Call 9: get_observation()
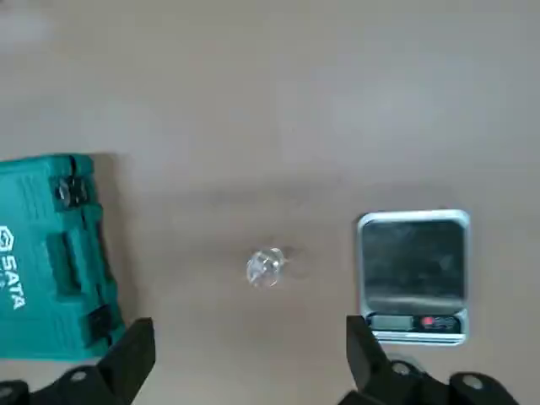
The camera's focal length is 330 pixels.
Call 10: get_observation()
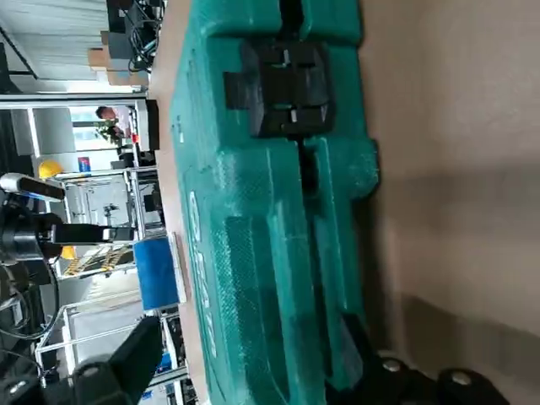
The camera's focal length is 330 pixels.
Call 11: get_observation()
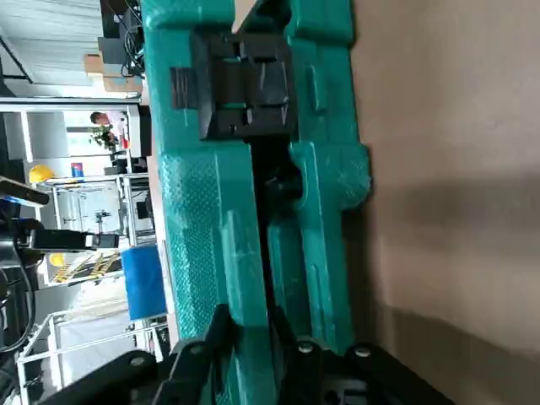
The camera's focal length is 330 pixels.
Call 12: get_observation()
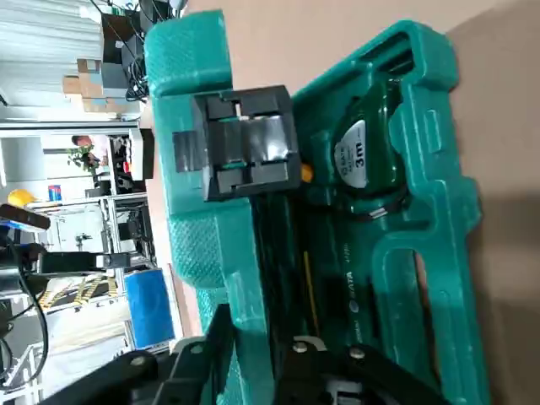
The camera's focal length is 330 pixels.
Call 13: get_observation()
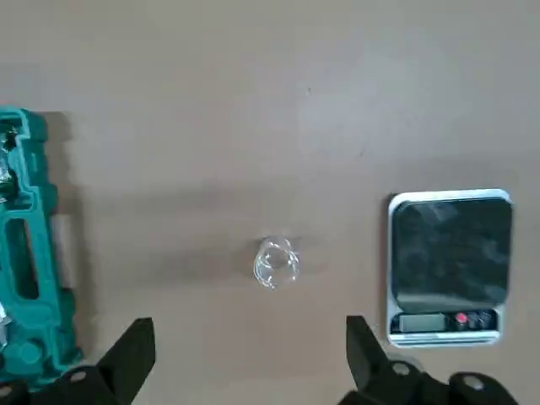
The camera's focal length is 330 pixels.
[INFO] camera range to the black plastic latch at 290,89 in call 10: 0.157 m.
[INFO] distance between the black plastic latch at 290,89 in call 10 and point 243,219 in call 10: 0.068 m.
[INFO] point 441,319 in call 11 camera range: 0.139 m.
